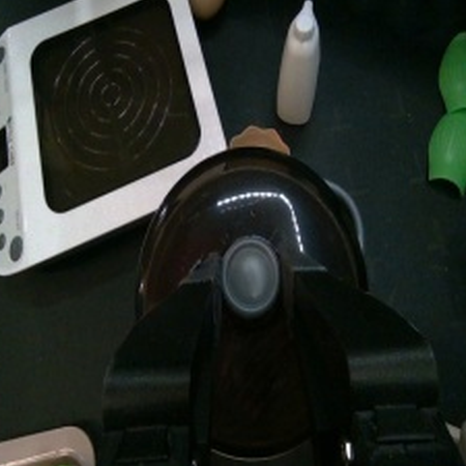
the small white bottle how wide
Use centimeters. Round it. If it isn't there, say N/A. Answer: 2cm
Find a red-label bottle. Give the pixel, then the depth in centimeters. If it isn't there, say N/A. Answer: N/A
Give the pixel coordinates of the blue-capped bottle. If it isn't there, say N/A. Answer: N/A
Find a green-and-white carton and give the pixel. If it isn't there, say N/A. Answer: N/A
